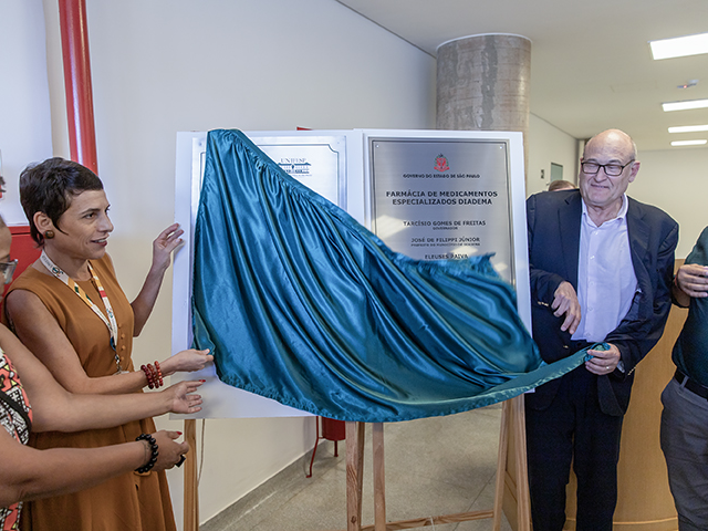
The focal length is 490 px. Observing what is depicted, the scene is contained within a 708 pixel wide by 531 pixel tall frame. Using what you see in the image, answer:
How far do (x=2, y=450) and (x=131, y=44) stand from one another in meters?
1.72

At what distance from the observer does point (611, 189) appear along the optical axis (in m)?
1.70

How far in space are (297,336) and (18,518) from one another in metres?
0.75

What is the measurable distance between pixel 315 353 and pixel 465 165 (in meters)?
0.82

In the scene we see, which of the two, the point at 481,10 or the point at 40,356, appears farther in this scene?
the point at 481,10

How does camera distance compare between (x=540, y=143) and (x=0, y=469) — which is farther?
(x=540, y=143)

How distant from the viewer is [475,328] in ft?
5.17

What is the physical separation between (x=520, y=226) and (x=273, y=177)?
33.5 inches

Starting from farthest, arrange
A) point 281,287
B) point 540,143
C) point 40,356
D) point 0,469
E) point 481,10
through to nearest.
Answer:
point 540,143 > point 481,10 > point 281,287 > point 40,356 > point 0,469

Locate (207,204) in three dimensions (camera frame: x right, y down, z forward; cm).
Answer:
(-45, -19, 151)

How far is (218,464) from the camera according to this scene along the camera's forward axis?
245 cm

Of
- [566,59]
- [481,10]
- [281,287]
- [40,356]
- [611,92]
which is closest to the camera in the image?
[40,356]

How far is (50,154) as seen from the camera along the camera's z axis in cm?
171

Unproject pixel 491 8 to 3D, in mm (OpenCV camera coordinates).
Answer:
(945, -1764, 3351)

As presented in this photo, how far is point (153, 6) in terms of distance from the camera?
2.07m

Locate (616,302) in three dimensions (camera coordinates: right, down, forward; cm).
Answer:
(95, 13, 176)

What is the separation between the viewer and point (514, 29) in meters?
3.76

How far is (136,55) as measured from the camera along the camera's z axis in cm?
201

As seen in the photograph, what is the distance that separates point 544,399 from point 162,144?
1863mm

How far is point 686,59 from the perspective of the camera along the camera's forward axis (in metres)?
4.53

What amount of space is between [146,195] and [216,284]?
826 millimetres

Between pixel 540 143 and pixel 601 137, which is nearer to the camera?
pixel 601 137

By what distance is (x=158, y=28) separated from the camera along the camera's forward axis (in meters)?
2.10
